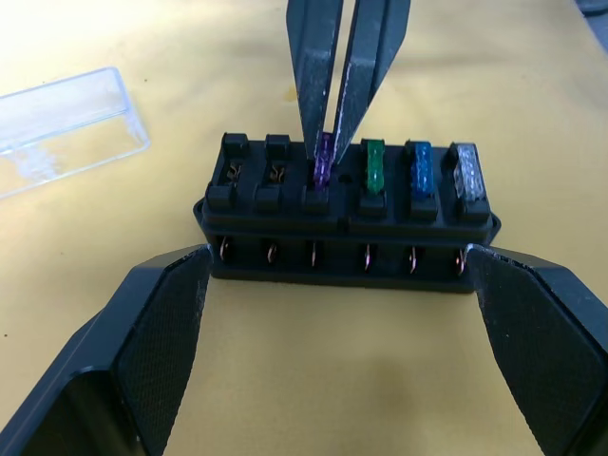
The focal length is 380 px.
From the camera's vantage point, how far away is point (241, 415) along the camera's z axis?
0.361 ft

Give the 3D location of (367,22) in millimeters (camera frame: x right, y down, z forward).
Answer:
(17, -57, 103)

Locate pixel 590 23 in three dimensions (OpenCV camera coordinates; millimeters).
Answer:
(182, -130, 236)

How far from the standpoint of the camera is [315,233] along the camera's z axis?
12.6 centimetres

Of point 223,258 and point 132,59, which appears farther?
point 132,59

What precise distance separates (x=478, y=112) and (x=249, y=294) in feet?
0.474

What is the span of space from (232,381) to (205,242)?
5.6cm

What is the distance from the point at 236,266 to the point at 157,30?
17.6 centimetres

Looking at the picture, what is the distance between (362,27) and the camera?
10.3cm

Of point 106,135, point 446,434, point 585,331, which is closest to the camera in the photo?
point 585,331

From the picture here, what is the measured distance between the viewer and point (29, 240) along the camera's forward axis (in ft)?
0.482

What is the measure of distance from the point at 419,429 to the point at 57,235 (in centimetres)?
14.9

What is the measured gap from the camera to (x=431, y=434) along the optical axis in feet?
0.339

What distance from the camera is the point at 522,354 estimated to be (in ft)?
0.243

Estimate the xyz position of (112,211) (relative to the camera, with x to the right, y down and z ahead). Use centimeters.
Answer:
(-8.0, -0.7, 15.5)

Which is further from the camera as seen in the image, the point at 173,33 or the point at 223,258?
the point at 173,33

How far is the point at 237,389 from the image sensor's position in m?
0.114

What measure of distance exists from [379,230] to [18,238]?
5.54 inches

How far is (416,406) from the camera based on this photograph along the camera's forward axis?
10.9 centimetres

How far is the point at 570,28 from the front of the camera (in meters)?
0.232

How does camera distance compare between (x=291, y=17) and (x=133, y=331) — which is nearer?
(x=133, y=331)

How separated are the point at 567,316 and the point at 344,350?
0.234 ft

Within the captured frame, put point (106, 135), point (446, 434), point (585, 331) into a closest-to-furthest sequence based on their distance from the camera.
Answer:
point (585, 331) → point (446, 434) → point (106, 135)
